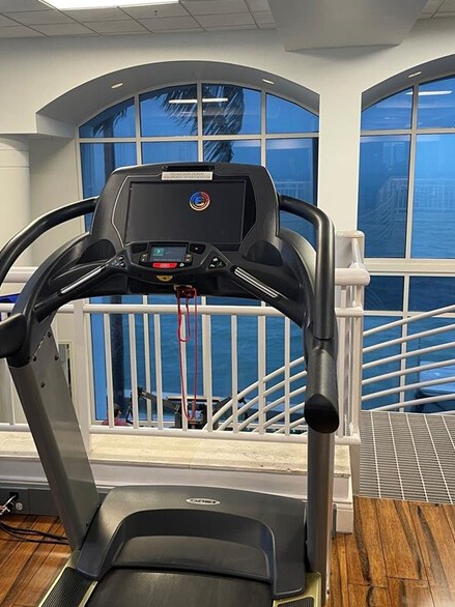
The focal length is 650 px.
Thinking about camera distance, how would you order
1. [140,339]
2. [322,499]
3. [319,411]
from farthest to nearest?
[140,339]
[322,499]
[319,411]

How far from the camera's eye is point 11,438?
3.18 metres

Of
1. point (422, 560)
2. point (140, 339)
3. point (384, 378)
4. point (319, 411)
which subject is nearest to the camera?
point (319, 411)

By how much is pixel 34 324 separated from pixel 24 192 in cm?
611

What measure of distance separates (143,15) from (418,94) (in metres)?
3.64

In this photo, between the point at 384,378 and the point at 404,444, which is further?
the point at 384,378

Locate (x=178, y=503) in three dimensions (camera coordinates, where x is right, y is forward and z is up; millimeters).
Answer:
(-175, 2316, -718)

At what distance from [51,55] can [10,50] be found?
0.45 m

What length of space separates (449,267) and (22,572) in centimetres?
667

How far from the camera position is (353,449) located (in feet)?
9.70

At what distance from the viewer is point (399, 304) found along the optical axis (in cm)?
827

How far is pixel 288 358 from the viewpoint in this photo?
292 centimetres

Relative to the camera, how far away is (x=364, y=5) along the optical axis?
4856mm

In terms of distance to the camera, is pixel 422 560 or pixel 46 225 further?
pixel 422 560

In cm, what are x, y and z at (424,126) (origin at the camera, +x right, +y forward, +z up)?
(238, 804, 214)

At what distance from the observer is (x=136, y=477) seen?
2986mm

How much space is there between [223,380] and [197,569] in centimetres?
723

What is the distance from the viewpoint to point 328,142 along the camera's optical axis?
679 cm

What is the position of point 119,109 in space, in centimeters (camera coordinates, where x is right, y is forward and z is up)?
(-140, 839, 253)

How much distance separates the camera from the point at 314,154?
8352 mm

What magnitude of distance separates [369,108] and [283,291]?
274 inches

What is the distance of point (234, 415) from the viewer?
291 centimetres
